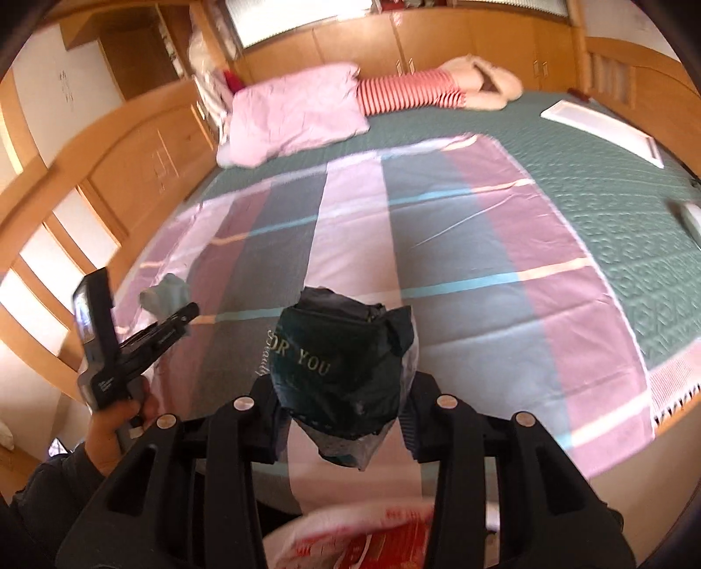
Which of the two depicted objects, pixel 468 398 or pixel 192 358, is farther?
pixel 192 358

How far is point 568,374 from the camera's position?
19.4 cm

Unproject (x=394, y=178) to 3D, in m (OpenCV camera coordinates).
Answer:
(0.094, -0.212, 0.503)

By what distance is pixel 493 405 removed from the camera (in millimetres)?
207

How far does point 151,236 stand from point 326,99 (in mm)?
727

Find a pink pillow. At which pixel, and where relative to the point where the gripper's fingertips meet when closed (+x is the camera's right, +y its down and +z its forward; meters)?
[294, 114], offset (-0.181, -0.611, 0.639)

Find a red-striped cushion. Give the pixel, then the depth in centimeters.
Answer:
(408, 92), 79.2 centimeters

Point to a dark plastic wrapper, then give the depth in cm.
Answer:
(338, 368), 6.9 cm

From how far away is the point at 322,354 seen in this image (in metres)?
0.07

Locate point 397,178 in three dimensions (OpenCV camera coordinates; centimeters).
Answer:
(9.9, -21.1, 50.1)

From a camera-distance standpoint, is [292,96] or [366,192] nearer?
[366,192]

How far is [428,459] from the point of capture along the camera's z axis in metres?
0.06

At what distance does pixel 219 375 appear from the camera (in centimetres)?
31.2

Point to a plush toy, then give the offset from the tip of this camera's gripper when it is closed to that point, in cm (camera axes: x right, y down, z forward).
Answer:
(486, 88), offset (51.7, -76.8, 57.3)

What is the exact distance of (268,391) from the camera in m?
0.08

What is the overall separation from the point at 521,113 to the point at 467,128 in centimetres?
31.2

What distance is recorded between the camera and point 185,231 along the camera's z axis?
0.65m

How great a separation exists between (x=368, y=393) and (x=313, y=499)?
0.22 m

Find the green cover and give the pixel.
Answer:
(614, 188)

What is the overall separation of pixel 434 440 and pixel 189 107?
47.98 inches

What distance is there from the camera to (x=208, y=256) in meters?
0.51

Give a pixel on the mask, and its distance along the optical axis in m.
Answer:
(164, 293), 0.276 m

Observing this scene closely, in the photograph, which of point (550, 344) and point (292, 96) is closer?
point (550, 344)
